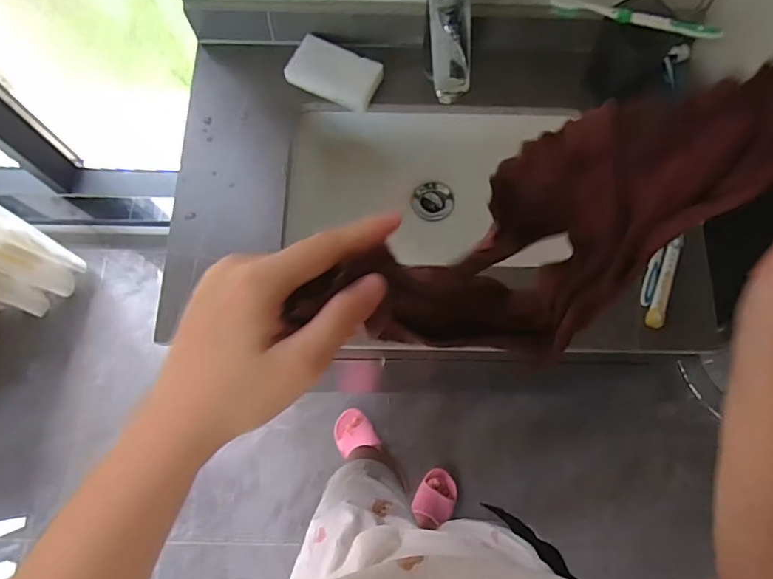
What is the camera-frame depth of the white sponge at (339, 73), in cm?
59.2
